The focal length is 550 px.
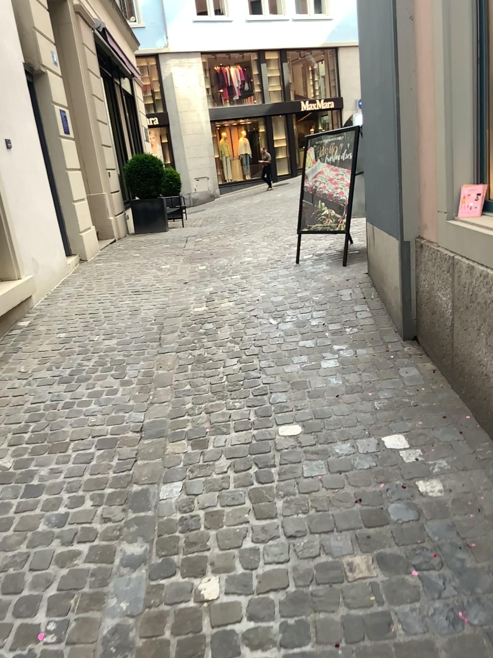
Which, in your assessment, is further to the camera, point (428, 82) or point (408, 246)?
point (408, 246)

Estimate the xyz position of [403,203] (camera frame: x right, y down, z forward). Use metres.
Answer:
(0.91, -0.68, 3.13)

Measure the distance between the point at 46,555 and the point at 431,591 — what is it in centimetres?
134

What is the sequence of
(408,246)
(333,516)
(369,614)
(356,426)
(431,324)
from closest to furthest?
(369,614)
(333,516)
(356,426)
(431,324)
(408,246)

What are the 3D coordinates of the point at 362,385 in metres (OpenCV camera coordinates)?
(0.61, 0.34, 2.87)

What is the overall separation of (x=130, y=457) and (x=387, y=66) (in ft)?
8.30

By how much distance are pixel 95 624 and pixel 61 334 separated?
268cm

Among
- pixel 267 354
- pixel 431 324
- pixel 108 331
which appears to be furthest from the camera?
pixel 108 331

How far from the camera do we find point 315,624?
1.61 metres

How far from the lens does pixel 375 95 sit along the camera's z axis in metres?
3.30

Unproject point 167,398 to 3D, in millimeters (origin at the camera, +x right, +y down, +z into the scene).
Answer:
(-434, 424, 3018)

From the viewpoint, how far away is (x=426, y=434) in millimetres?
2389

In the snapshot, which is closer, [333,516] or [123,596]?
[123,596]

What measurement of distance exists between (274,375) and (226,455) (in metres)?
0.76

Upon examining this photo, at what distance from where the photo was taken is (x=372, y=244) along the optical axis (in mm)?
3930

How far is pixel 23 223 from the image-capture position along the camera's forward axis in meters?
4.73

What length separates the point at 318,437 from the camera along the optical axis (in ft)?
8.18

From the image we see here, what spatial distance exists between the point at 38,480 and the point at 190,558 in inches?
34.8

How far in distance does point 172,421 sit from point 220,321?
1.33 meters

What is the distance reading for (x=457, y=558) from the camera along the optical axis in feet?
5.77

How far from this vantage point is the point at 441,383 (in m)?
2.77

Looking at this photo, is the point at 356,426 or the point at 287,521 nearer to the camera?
the point at 287,521

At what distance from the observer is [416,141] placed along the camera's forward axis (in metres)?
2.91
